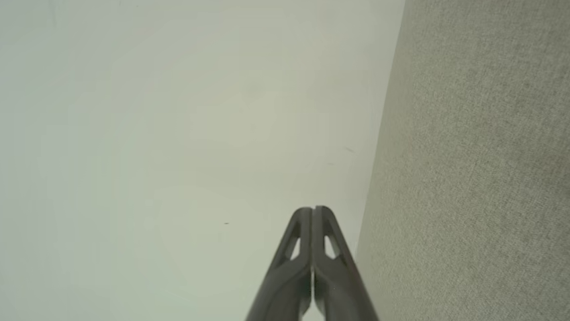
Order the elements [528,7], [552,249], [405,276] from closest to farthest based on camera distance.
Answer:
[552,249], [528,7], [405,276]

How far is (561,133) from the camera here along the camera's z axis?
0.149 meters

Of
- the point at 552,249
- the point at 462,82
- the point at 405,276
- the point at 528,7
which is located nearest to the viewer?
the point at 552,249

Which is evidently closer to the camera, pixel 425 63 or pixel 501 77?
pixel 501 77

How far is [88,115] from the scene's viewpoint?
0.531 m

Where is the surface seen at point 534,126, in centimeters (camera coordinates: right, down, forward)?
(13.5, -2.0, 16.6)

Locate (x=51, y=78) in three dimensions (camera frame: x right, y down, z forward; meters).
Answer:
(-0.326, -0.113, 0.516)

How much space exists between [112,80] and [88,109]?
5.7 cm

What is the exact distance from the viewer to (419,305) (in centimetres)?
27.0

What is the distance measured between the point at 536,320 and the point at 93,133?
58.3cm

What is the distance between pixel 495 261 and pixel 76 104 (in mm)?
568

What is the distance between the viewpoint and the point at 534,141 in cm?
16.4

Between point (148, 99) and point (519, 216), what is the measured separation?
0.502m

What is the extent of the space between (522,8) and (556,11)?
2.8cm

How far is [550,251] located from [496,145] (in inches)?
2.98

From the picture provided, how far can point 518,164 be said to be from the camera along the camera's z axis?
173 millimetres

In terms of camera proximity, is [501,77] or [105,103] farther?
[105,103]

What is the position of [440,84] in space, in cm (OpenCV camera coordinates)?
(13.6, -6.7, 28.4)

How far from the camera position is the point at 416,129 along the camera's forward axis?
32.3cm

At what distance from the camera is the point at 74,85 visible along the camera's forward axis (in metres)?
0.519

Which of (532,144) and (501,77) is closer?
(532,144)

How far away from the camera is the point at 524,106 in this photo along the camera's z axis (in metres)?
0.177

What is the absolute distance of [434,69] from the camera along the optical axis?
0.982 ft
